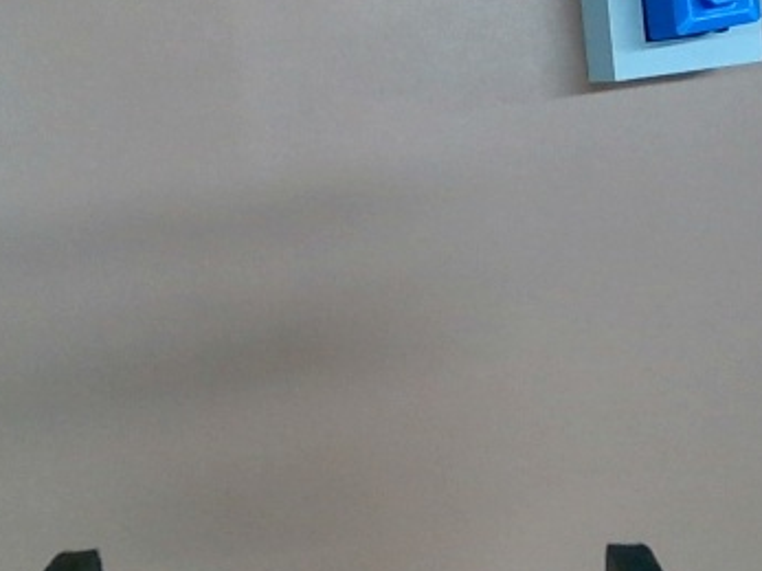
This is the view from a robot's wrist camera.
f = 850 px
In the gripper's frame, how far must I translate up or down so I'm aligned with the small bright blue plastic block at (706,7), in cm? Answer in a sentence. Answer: The gripper's vertical error to the small bright blue plastic block at (706,7), expressed in its own frame, is 14.8cm up.
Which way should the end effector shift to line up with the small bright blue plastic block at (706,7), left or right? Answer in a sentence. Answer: With respect to the fingers, the small bright blue plastic block at (706,7) is located on the right.
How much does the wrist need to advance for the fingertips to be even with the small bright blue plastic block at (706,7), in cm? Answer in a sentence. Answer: Only counting the approach direction, the small bright blue plastic block at (706,7) is forward of the fingertip plane by 33.7cm.
